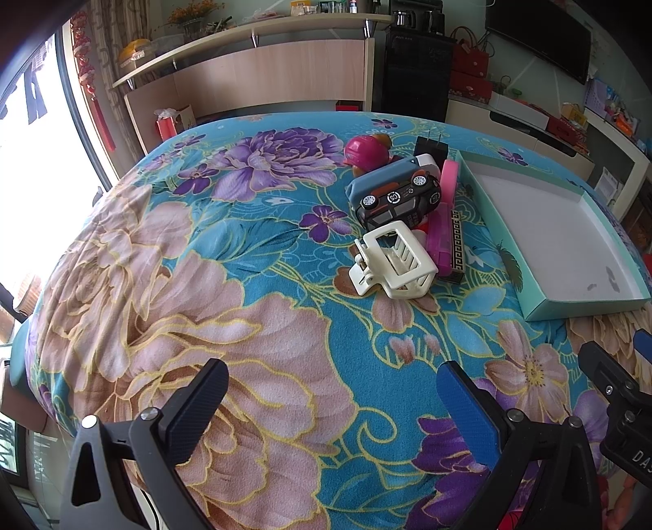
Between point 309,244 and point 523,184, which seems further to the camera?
point 523,184

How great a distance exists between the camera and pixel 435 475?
3.99 inches

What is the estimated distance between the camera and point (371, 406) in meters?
0.13

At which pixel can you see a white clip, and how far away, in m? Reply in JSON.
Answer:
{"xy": [393, 265], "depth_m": 0.163}

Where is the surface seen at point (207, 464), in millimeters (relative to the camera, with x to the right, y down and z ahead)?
(-73, 105, 107)

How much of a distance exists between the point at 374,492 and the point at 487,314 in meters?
0.14

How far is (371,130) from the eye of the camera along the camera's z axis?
337 millimetres

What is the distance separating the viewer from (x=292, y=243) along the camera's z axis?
0.652ft

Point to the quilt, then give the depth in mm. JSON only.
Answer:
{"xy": [228, 261], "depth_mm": 191}

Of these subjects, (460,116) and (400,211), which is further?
(460,116)

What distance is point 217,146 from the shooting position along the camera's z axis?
0.34 m

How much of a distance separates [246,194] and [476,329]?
250 millimetres

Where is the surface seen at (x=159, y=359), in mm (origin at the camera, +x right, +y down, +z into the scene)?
(-124, 52, 145)

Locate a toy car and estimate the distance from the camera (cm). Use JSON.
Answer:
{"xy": [401, 200], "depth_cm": 17.6}

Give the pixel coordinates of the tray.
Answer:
[546, 314]

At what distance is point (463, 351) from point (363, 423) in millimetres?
79

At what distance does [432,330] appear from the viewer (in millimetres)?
154

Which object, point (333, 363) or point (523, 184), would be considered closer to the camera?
point (333, 363)

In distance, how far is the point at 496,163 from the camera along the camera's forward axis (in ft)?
0.85

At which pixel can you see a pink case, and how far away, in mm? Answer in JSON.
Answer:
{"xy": [439, 237], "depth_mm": 177}

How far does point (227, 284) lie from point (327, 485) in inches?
6.00

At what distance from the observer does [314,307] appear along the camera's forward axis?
165 mm
